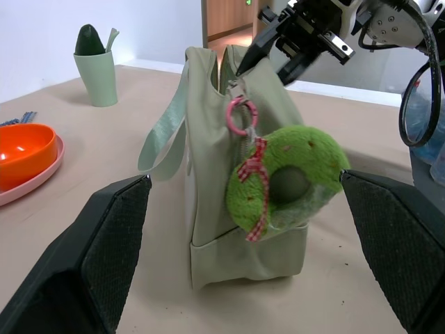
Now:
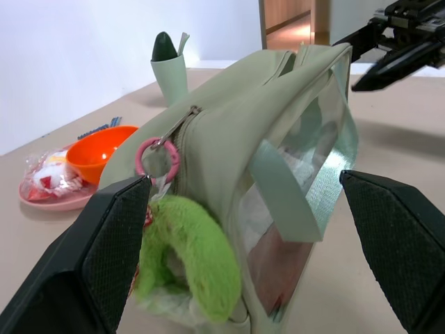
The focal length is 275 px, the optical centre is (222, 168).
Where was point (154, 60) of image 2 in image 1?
[77, 53]
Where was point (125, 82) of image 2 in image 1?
[46, 73]
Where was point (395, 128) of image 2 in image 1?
hidden
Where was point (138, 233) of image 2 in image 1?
on the gripper
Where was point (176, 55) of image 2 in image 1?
[103, 51]
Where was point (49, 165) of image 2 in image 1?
out of view
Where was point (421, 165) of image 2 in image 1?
hidden
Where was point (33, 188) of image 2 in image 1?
out of view
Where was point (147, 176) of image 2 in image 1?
on the gripper
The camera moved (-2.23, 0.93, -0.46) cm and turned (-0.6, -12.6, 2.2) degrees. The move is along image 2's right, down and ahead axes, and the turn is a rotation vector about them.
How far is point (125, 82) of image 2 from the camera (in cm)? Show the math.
Match in image 1: (46, 73)
Lens distortion: small
Without the rotation = (46, 73) rotated by (0.6, 12.6, -2.2) degrees = (118, 85)
Parallax in x = 118 - 125 = -7 px, too small to triangulate
Depth by eye ≈ 76.2 cm
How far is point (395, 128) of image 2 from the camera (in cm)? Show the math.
Match in image 1: hidden, so can't triangulate
Depth by eye ≈ 38.3 cm
